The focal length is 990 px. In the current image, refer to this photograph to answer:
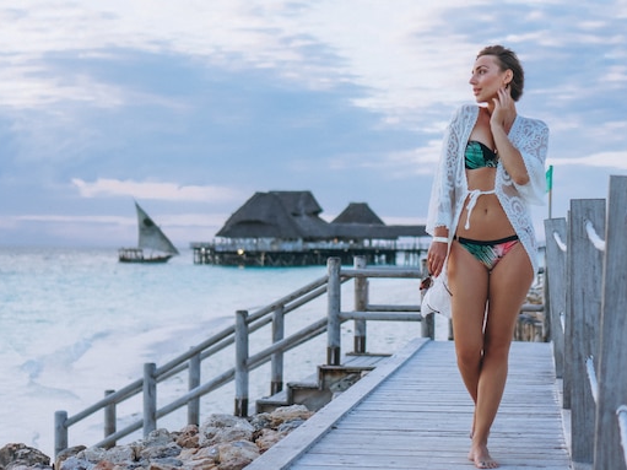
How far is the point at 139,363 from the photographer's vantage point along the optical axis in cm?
3095

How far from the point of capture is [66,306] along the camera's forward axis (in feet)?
188

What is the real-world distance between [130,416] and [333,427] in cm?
1448

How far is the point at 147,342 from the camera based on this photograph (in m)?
38.0

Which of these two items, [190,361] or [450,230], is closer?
[450,230]

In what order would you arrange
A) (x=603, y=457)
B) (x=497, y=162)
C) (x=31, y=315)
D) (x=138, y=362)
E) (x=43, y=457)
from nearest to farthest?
1. (x=603, y=457)
2. (x=497, y=162)
3. (x=43, y=457)
4. (x=138, y=362)
5. (x=31, y=315)

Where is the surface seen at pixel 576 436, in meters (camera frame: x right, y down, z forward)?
(0.98, 0.75, 3.67)

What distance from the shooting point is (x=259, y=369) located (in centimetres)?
2412

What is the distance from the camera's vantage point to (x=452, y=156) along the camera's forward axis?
3.96 m

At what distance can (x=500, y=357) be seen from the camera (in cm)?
403

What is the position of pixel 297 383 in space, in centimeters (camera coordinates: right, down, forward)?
(-15, 144, 956)

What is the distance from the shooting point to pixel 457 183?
393cm

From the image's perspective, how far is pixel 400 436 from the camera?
15.5 ft

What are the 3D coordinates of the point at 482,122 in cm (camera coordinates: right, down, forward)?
(68, -45, 396)

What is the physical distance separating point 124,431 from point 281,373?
5.54 ft

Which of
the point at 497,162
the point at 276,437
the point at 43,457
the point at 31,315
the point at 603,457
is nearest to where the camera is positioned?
the point at 603,457

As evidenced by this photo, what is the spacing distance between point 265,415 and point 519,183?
5.32 m

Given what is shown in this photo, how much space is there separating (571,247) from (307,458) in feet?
4.79

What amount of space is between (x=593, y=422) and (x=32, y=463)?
638cm

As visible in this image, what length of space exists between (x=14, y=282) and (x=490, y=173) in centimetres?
7987

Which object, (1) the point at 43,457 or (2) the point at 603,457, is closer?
(2) the point at 603,457

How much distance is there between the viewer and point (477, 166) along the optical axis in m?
3.92

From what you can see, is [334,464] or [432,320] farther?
[432,320]
